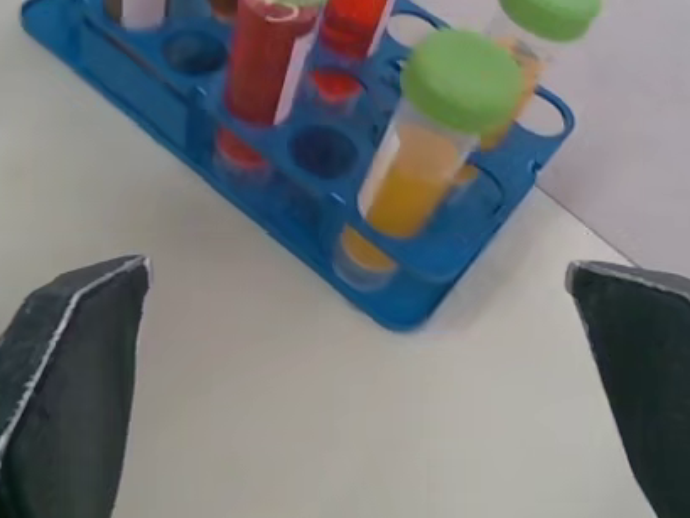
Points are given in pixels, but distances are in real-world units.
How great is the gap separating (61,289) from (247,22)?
0.168 metres

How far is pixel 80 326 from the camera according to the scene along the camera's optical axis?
0.073 m

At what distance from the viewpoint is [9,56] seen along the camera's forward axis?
292mm

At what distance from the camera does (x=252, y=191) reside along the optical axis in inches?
11.06

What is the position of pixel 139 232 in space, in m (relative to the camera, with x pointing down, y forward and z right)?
(-0.011, 0.266, -0.084)

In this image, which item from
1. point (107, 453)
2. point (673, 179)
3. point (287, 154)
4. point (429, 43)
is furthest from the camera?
point (673, 179)

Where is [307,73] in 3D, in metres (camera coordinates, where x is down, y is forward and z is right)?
(-0.080, 0.282, -0.016)

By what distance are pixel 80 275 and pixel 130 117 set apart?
228 millimetres

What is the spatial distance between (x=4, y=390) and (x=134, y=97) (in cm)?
24.6

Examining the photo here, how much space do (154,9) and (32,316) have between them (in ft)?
0.740

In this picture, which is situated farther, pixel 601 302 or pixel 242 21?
pixel 242 21

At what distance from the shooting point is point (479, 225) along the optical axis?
10.40 inches

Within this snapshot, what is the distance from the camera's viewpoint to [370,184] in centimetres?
23.9

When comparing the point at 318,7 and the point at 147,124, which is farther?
the point at 147,124

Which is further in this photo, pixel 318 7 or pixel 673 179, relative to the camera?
pixel 673 179

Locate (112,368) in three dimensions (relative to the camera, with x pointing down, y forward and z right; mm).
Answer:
(14, 82, -29)

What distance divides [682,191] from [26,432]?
0.382 meters

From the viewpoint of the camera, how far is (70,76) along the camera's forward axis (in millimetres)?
296

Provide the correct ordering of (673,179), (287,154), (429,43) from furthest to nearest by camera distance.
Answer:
(673,179) → (287,154) → (429,43)

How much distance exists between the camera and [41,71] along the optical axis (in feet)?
0.960

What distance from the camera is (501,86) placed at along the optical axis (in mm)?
194

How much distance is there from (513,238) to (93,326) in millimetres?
267

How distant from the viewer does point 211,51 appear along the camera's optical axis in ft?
0.907
